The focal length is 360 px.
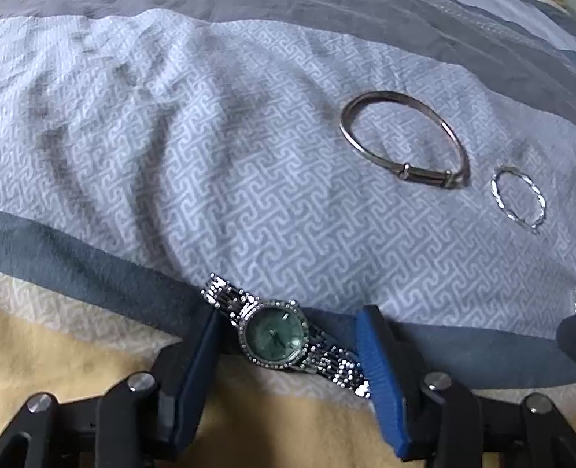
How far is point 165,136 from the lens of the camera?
0.137 meters

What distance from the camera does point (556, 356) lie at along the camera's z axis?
108 mm

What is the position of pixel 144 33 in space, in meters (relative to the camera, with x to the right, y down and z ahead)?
(-0.090, -0.125, 0.184)

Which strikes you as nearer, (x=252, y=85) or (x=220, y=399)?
(x=220, y=399)

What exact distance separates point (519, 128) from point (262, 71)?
16.7 centimetres

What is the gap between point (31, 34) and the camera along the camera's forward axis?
7.30 inches

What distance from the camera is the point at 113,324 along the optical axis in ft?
0.314

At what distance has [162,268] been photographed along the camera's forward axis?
10.9 centimetres

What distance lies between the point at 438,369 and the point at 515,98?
0.220 m

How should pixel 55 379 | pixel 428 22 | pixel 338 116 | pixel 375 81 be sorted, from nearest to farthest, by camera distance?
pixel 55 379
pixel 338 116
pixel 375 81
pixel 428 22

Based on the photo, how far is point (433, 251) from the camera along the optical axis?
125 mm

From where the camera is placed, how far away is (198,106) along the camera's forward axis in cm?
14.8

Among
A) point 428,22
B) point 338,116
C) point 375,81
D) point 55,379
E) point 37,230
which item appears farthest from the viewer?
point 428,22

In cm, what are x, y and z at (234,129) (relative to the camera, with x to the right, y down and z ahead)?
(-2.3, -4.4, 14.4)

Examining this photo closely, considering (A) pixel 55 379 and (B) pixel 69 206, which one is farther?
(B) pixel 69 206

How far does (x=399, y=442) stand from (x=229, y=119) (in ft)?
0.441

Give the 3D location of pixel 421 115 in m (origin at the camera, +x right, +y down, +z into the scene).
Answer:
(0.073, -0.064, 0.177)

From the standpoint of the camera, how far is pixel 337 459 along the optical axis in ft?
0.272

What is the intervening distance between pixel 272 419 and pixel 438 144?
14.7cm

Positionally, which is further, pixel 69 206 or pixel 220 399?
pixel 69 206

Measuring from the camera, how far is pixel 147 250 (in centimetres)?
11.1

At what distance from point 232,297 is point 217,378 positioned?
0.026m
